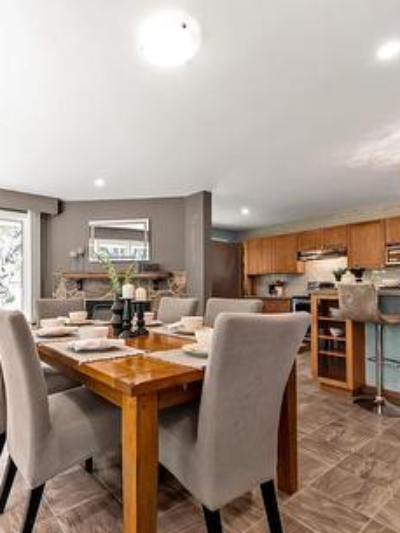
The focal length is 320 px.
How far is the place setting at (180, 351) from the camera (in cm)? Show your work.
Edge pixels: (147, 353), (210, 353)
Real span: about 27.6 cm
Apparent span = 210 - 147 = 63 px
Depth = focal length * real span / apparent span = 320 * 27.6 / 63 = 140.2 cm
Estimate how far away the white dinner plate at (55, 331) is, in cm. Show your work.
Edge pixels: (35, 332), (76, 330)
Real span: about 25.8 cm
Apparent span = sqrt((76 - 35)^2 + (332 - 330)^2) = 41 px
Depth = focal length * real span / apparent span = 320 * 25.8 / 41 = 201.4 cm
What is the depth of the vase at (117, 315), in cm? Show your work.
Edge pixels: (118, 294), (116, 336)
Real span: about 29.6 cm
Apparent span = sqrt((118 - 116)^2 + (336 - 294)^2) = 42 px
Depth = focal length * real span / apparent span = 320 * 29.6 / 42 = 225.5 cm
